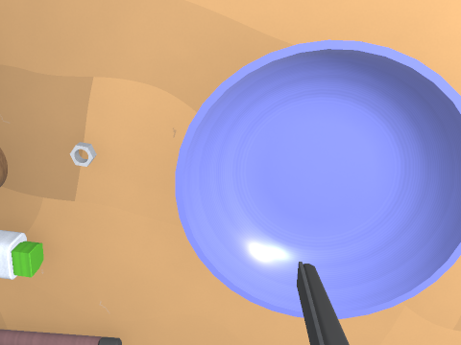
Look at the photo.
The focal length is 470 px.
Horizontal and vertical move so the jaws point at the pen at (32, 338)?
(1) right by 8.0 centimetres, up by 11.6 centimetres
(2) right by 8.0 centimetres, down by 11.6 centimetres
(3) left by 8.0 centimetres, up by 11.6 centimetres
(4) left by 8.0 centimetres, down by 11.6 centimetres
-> 4
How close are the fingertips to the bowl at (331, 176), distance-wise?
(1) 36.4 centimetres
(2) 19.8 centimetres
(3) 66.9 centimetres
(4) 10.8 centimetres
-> 4
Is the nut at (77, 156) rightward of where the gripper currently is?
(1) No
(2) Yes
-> 1
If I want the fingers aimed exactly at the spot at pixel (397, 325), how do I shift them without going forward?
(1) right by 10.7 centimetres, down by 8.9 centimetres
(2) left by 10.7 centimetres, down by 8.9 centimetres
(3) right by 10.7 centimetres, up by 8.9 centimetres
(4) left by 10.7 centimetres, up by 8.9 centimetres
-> 1
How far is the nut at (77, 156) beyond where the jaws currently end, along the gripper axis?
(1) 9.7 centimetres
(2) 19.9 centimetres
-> 1
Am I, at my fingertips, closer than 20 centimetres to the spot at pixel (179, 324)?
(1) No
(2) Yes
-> 2
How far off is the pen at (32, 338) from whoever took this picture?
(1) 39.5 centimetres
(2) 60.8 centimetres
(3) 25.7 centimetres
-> 3
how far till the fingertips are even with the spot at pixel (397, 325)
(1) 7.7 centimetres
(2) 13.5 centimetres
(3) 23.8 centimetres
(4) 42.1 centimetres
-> 1
